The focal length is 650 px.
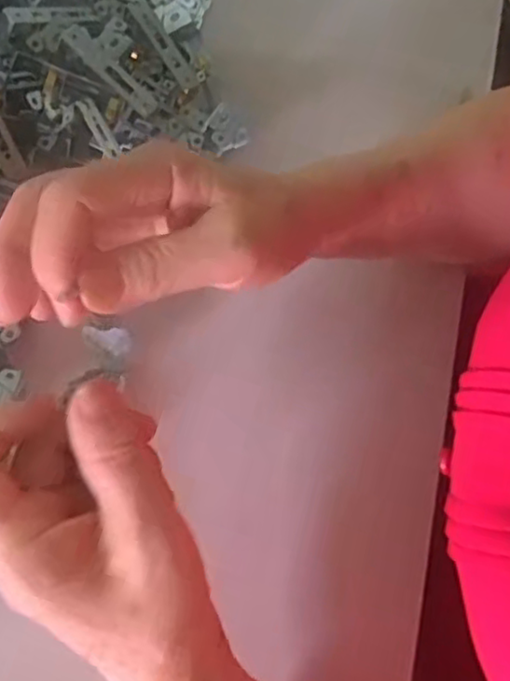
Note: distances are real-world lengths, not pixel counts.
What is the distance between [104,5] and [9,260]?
0.251 meters

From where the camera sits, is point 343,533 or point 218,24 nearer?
point 343,533

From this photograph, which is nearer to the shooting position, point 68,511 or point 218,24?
point 68,511

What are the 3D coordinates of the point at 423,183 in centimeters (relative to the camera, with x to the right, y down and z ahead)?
(8.8, -8.4, 34.2)

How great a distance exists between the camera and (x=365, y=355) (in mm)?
400

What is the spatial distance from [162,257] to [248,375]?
0.165 meters

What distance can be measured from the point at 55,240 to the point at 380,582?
0.265 meters

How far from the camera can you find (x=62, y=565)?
0.244 metres

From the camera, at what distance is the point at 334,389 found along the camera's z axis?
40.2 centimetres

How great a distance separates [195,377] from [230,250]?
6.19 inches

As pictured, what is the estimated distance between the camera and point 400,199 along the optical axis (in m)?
0.340

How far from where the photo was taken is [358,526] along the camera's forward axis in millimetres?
392

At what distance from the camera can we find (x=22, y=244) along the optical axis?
0.826ft

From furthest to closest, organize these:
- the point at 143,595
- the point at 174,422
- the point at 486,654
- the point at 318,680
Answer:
the point at 174,422 → the point at 318,680 → the point at 486,654 → the point at 143,595

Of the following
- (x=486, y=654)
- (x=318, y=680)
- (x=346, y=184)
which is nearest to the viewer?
(x=486, y=654)

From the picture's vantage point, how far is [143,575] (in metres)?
0.246

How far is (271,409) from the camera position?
40.0 cm

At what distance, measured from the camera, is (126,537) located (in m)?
0.248

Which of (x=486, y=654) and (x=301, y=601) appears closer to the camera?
(x=486, y=654)

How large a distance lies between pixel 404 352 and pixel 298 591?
0.147 meters

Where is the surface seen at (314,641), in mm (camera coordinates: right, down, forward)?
(29, 153, 363)

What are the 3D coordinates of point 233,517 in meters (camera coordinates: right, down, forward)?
(-0.013, 0.098, 0.383)

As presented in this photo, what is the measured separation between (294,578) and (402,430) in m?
0.105
